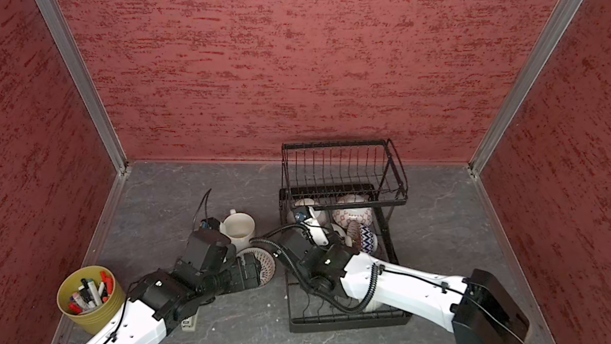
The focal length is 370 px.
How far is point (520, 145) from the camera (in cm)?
107.0
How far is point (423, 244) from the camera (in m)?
1.05
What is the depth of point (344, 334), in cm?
87.8
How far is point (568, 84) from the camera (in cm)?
88.9
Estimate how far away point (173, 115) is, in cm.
112.8
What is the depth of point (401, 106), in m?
1.10
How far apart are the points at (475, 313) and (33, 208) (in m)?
0.89
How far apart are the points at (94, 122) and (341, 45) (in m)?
0.75
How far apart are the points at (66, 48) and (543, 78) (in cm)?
123.0
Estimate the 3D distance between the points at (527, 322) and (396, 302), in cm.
17.0
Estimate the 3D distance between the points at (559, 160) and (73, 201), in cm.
124.8
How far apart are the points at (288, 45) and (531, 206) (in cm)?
78.0
